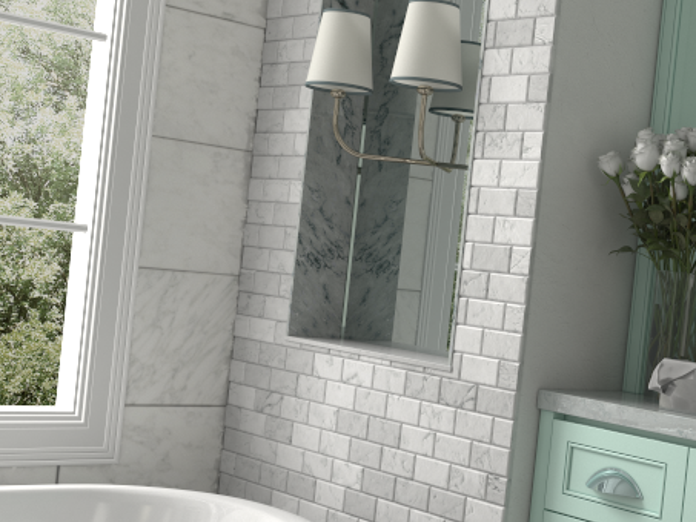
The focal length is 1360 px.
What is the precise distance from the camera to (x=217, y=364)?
13.3 ft

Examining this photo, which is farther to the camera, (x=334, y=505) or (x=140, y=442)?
(x=140, y=442)

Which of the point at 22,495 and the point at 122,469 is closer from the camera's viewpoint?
the point at 22,495

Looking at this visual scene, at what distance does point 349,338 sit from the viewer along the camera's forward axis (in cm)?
393

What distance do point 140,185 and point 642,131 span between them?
1467 mm

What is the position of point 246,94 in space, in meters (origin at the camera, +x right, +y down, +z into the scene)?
(-0.29, -0.49, 4.05)

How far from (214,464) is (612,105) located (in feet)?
5.37

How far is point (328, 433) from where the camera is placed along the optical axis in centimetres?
367

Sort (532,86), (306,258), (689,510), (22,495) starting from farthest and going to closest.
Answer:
(306,258), (22,495), (532,86), (689,510)

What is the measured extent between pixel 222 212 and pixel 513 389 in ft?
4.12

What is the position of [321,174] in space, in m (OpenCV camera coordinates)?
(-0.07, -0.24, 3.88)

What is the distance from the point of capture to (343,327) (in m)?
3.95

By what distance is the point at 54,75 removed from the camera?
917 centimetres

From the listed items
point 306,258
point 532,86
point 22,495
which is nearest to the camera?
point 532,86

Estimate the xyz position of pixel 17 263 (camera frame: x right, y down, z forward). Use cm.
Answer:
(-211, 2, 910)

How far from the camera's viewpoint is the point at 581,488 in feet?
9.93

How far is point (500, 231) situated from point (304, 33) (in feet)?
3.38

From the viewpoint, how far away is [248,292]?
404 centimetres

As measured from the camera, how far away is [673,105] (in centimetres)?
328

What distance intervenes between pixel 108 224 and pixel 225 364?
554mm

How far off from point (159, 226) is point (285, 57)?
1.98ft

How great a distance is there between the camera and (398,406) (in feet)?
11.3

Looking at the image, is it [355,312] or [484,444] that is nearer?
[484,444]
